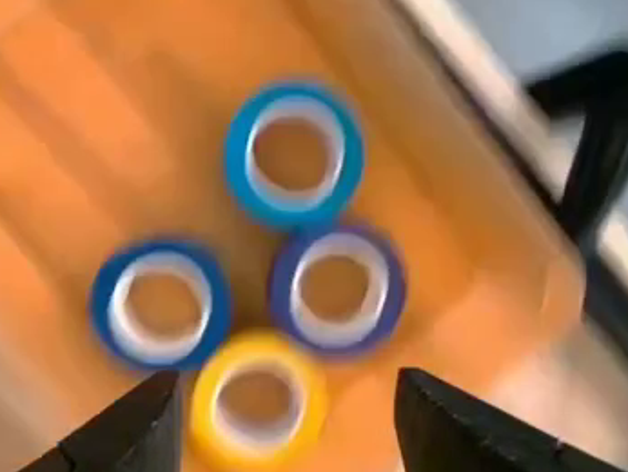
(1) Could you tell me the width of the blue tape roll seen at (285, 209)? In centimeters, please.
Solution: roughly 6.0 cm
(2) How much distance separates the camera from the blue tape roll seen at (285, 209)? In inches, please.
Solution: roughly 10.1 in
